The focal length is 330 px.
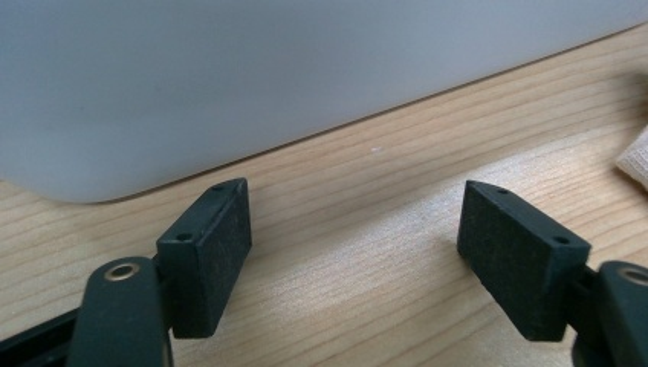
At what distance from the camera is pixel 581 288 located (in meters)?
0.061

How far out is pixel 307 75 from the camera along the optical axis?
0.093 metres

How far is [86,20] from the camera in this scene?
6.2cm

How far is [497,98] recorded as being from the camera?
0.137 metres

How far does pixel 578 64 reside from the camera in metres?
0.148

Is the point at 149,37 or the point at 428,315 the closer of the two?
the point at 149,37

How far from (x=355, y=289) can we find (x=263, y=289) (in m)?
0.027

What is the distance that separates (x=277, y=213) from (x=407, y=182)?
4.7 cm

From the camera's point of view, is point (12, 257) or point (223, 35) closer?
point (223, 35)

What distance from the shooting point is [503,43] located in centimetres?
12.1

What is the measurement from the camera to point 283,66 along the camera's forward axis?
87 mm

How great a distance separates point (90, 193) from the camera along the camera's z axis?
0.105m

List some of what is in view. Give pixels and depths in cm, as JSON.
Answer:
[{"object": "box wall", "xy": [230, 75], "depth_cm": 8.4}]

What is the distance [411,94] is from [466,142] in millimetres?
28

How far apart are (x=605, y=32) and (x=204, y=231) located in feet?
0.624

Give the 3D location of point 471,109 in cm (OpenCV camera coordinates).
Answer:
(6.0, -3.0, 13.4)

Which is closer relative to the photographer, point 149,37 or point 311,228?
point 149,37

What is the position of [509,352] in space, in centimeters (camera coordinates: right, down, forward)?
(5.1, 4.7, 9.1)
